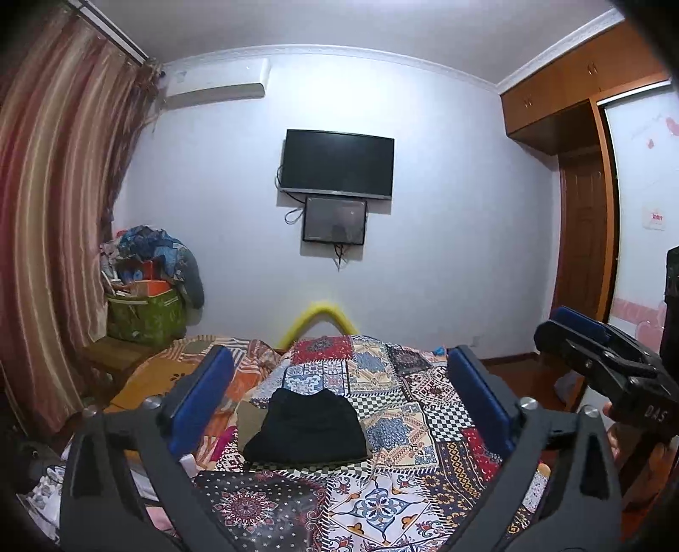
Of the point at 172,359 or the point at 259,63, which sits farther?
the point at 259,63

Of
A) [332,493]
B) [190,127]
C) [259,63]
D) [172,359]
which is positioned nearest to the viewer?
[332,493]

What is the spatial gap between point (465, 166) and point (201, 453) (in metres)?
2.21

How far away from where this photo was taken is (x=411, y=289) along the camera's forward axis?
1810 millimetres

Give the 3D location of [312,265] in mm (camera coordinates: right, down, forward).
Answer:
(-188, -59, 1727)

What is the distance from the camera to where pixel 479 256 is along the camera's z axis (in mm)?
1818

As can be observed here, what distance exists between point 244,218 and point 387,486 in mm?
1665

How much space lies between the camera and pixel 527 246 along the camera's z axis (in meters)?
1.85

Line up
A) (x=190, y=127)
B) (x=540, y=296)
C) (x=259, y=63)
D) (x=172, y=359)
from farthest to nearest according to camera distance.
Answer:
(x=540, y=296), (x=190, y=127), (x=259, y=63), (x=172, y=359)

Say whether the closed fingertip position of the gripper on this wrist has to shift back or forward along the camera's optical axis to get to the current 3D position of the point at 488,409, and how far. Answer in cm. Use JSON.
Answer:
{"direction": "back", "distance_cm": 3.7}

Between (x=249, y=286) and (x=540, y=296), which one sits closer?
(x=249, y=286)

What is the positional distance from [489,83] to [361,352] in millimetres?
2432

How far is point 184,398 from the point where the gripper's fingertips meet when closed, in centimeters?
8.0

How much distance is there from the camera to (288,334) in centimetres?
175.1

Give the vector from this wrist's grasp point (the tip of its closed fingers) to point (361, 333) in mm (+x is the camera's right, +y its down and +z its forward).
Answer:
(149, 387, 1699)

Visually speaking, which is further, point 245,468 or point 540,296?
point 540,296

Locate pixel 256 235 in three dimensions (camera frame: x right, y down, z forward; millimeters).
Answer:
(-559, -257, 1666)

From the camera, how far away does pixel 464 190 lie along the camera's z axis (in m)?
1.73

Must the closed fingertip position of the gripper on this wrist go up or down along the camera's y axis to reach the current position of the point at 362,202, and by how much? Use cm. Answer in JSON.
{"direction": "up", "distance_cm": 49.1}

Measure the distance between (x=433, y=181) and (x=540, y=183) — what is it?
1.20m

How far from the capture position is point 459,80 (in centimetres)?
159.2

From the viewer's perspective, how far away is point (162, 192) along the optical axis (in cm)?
155.2

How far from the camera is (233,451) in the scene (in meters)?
0.46

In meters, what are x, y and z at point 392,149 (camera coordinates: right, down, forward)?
(0.348, -0.839, 1.587)

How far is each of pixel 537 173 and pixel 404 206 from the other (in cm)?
144.1

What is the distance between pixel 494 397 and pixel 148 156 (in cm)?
235.2

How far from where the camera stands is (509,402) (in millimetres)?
87
